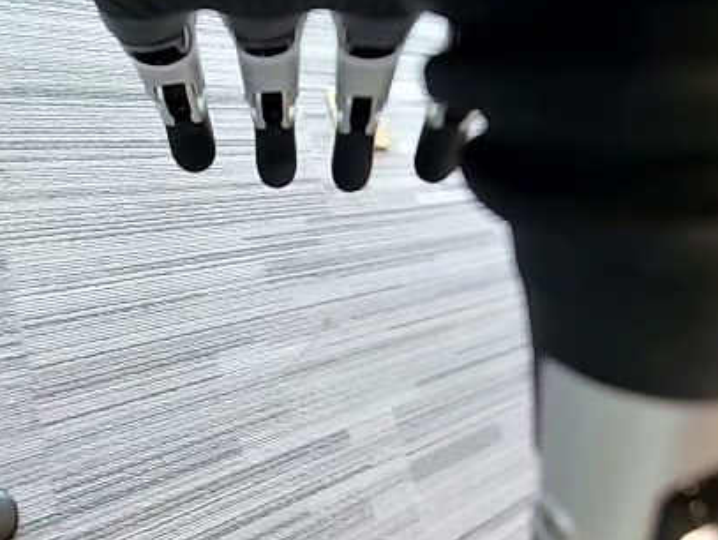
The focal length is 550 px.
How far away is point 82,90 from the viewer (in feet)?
2.012

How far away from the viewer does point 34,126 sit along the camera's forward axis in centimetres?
58.2

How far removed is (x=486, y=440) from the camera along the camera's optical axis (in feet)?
2.777

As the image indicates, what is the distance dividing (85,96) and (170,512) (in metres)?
0.460

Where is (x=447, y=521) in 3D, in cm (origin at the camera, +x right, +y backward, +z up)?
(12.2, -77.1, -34.9)

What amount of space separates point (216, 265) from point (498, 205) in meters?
0.622

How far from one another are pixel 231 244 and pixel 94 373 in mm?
210

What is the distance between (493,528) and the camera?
81.5 cm

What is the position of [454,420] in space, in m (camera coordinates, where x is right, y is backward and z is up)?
(0.141, -0.819, -0.223)

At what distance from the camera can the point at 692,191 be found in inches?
2.12

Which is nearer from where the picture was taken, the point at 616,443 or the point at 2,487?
the point at 616,443

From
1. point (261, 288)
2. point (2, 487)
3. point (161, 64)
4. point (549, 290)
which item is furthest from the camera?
point (261, 288)

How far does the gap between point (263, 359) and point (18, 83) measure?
1.303 ft

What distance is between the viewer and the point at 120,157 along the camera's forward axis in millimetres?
626

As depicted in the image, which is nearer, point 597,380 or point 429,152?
point 597,380

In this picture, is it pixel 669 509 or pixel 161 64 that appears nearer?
pixel 669 509

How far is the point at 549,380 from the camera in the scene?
0.079 metres

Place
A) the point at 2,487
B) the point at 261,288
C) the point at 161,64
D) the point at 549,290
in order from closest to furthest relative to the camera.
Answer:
the point at 549,290
the point at 161,64
the point at 2,487
the point at 261,288

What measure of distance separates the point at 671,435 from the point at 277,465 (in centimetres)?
63.7

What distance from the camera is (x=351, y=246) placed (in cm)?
78.4

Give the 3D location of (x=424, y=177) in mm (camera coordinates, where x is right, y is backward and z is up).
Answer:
(20, -168, 28)

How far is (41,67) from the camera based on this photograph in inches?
23.41

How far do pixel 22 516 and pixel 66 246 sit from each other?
260 millimetres
